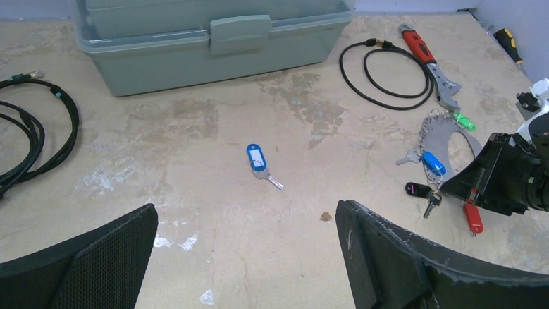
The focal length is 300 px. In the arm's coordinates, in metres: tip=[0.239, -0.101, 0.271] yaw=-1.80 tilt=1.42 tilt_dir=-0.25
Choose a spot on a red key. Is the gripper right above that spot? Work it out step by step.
Red key: pixel (475, 221)
Spot straight below the gripper: (231, 292)
Error right in the image ≈ 0.360 m
Error up in the image ≈ 0.103 m
Image right, in the arm's axes = (cos(yaw), sin(yaw)) = (cos(-1.80), sin(-1.80)) = (-0.227, -0.974)
Image up, in the arm's axes = (-sin(yaw), cos(yaw)) = (0.974, -0.227)
Move = error right * image right + error up * image up = 0.360 * (-0.227, -0.974) + 0.103 * (0.974, -0.227) = (0.019, -0.374) m
Target = tip + move = (0.239, -0.101) + (0.019, -0.374) = (0.258, -0.475) m
Distance to move = sqrt(0.019^2 + (-0.374)^2) = 0.374 m
Lined up (within 0.02 m)? 0.374 >= 0.02, so no
